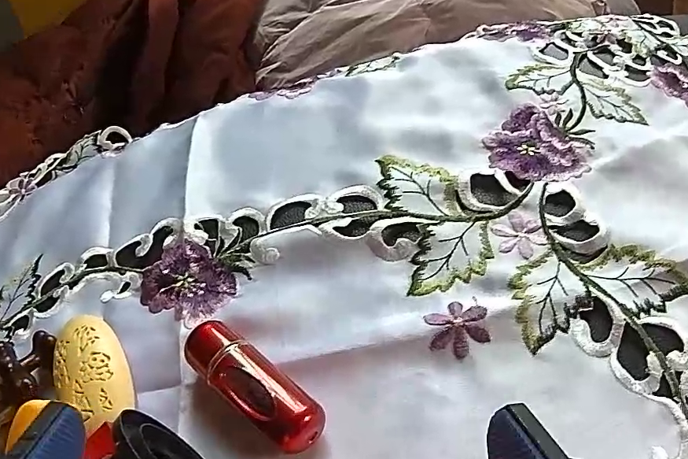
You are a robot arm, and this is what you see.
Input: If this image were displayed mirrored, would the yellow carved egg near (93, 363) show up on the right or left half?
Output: right
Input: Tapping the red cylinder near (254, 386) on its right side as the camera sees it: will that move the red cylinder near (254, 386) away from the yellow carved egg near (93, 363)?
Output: no
